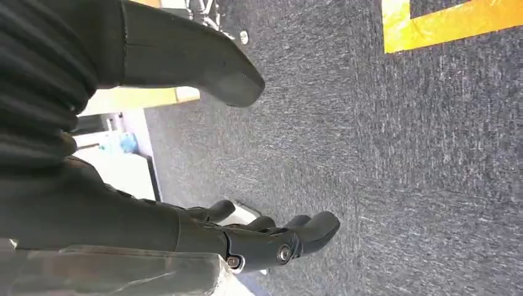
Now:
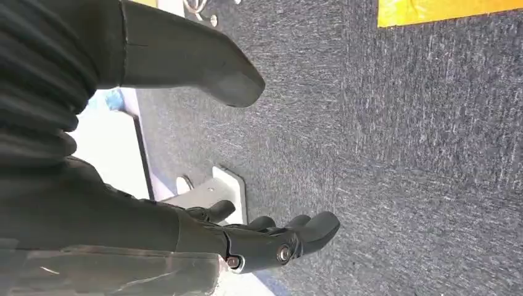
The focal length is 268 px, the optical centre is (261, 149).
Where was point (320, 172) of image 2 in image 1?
[340, 201]
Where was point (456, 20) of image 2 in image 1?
[465, 40]
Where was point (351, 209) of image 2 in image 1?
[378, 239]
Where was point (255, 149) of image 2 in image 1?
[271, 182]
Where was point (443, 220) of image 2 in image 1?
[483, 244]
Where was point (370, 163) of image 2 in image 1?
[393, 188]
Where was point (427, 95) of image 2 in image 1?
[445, 115]
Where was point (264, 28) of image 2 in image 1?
[272, 64]
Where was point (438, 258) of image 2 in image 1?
[484, 288]
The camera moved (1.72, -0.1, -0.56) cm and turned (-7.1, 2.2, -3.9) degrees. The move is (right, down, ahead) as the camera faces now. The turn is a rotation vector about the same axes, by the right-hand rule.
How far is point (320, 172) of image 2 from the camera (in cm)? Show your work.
Match in image 1: (340, 201)
Lens distortion: small
Without the rotation = (340, 201) rotated by (7.1, -2.2, 3.9) degrees = (325, 172)
Shift in x = 325 - 320 = 5 px, too small to triangulate
Depth by eye ≈ 81.2 cm
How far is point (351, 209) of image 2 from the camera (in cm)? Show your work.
Match in image 1: (378, 239)
Lens distortion: small
Without the rotation = (378, 239) rotated by (7.1, -2.2, 3.9) degrees = (357, 209)
Shift in x = 357 - 351 = 6 px, too small to triangulate
Depth by eye ≈ 74.7 cm
